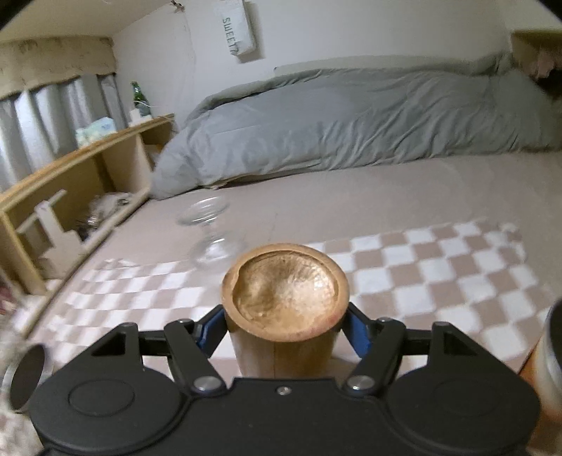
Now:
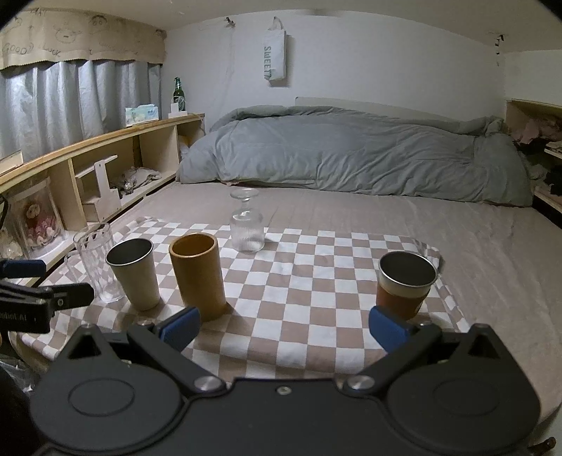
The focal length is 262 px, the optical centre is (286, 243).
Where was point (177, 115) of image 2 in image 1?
[139, 122]
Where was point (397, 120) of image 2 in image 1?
[400, 70]
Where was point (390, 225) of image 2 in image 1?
[436, 201]
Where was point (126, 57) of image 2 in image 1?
[68, 74]
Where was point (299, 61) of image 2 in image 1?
[267, 26]
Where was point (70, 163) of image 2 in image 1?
[5, 218]
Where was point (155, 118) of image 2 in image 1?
[112, 131]
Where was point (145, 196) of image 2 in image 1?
[115, 228]
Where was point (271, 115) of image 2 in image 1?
[249, 94]
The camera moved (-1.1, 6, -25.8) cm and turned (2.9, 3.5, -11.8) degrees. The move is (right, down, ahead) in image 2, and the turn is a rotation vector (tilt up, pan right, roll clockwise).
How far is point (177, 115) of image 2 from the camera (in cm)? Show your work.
Same point in image 1: (139, 122)
Lens distortion: too large to triangulate
Depth: about 122.0 cm
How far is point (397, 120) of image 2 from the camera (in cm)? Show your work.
Same point in image 1: (400, 70)
Lens distortion: too large to triangulate
Depth: about 121.7 cm
